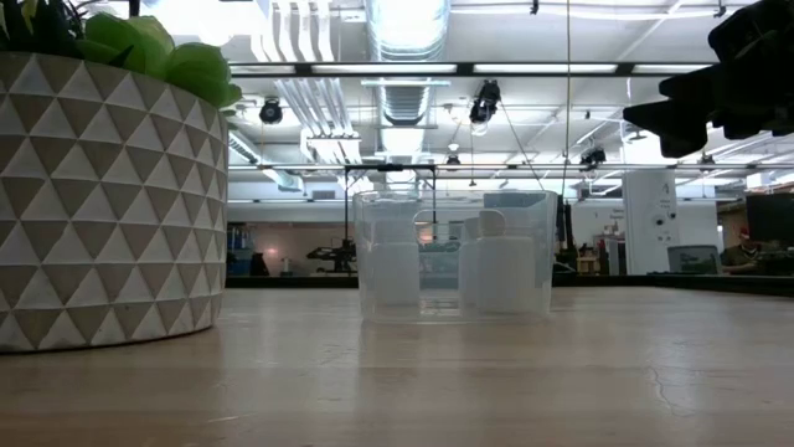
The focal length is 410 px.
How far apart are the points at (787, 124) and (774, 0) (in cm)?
10.5
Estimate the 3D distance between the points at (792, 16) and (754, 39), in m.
0.028
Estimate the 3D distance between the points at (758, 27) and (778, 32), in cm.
1.5
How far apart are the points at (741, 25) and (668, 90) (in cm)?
11.1
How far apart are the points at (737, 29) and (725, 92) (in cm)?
9.7
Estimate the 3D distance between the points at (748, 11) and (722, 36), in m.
0.034
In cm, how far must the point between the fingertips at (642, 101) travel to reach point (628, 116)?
2.6
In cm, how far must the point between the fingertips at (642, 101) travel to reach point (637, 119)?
2.9
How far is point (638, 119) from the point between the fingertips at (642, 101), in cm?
2.9
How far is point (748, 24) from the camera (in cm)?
35.6
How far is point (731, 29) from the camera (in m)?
0.372
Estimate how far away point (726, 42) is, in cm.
38.1
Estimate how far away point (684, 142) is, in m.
0.399
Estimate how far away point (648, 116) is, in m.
0.392
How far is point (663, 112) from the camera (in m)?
0.395
